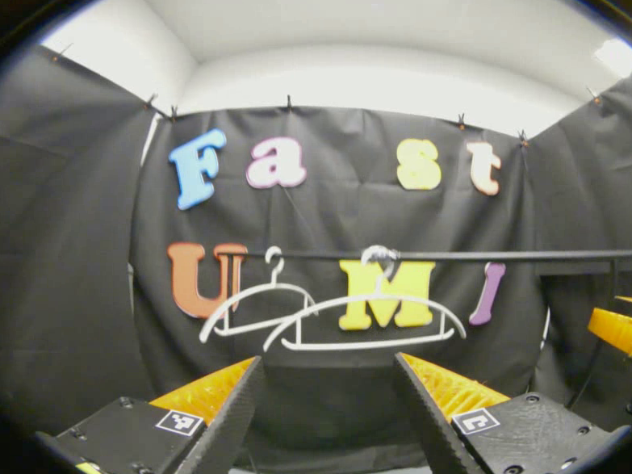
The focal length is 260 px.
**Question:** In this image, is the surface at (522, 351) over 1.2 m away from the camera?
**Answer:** Nope.

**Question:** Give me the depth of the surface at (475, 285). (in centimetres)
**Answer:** 80.8 cm.

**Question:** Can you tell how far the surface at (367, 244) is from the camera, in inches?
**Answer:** 34.2 in.

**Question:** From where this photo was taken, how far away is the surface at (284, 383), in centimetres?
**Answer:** 75.6 cm.

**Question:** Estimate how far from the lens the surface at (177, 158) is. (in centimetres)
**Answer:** 96.2 cm.

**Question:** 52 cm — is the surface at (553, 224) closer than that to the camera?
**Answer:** Nope.

